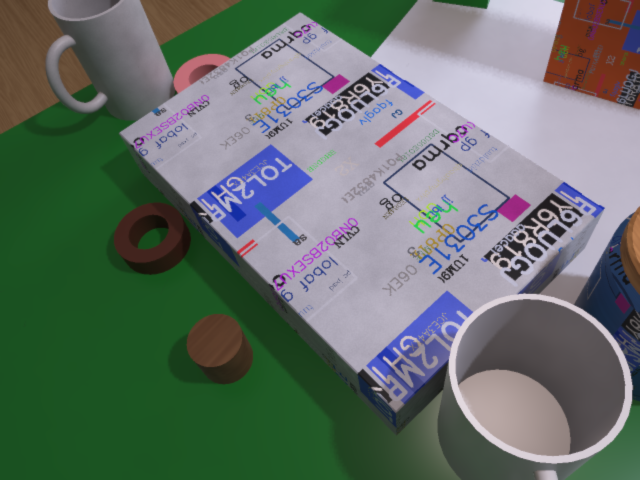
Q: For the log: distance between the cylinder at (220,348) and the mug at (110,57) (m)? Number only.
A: 0.271
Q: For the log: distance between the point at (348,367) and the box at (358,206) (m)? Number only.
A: 0.113
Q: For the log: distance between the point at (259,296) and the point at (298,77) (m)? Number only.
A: 0.182
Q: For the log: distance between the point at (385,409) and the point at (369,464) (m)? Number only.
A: 0.046
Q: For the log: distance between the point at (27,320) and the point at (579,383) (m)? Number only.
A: 0.389
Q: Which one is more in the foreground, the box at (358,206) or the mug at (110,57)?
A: box
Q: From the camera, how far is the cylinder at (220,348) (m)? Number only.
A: 0.384
